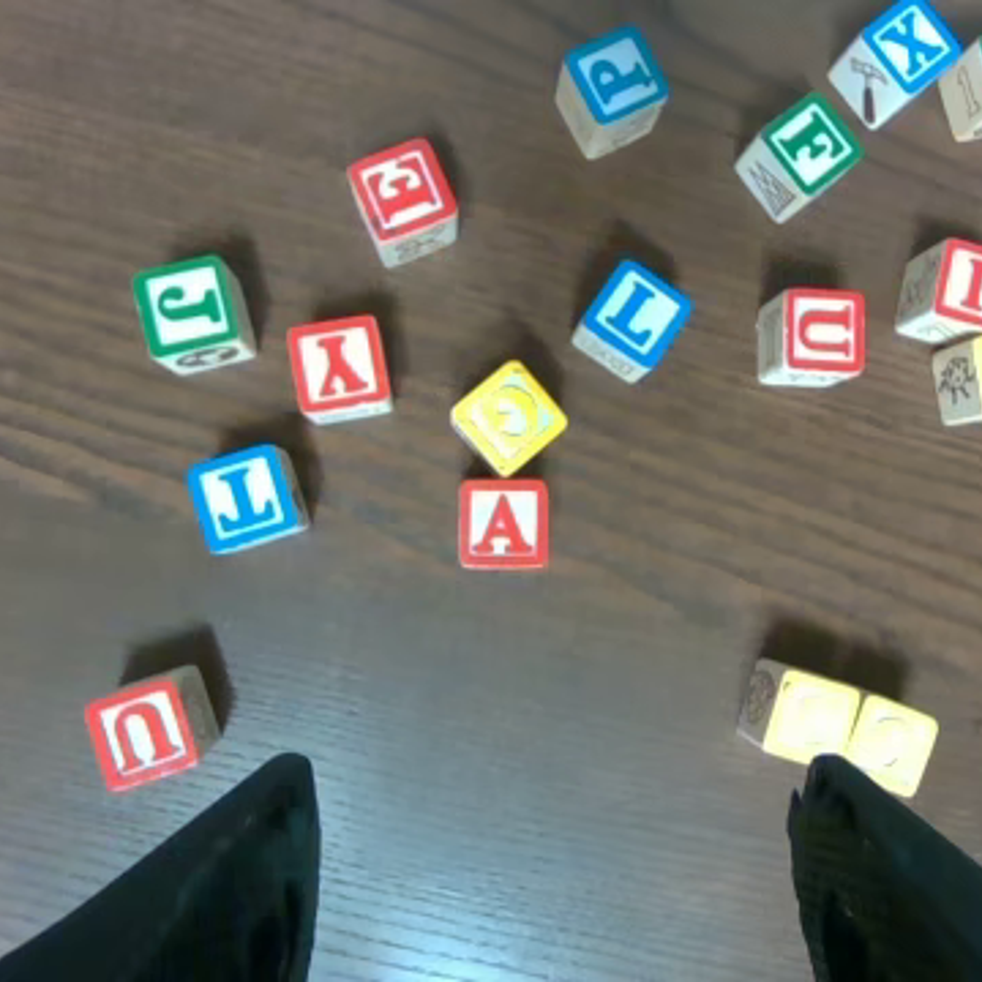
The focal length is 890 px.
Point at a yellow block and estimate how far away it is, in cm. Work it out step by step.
Position in the image: (508, 421)
Edges: (479, 384), (537, 454)
Size in pixels = √((537 - 479)² + (454 - 384)²) = 91 px
Real size ≈ 3.1 cm
Depth = focal length · real size / size in pixels = 890 · 3.1 / 91 = 30.3 cm
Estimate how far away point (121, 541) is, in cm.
31.8
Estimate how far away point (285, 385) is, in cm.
32.7
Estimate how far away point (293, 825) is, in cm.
8.7
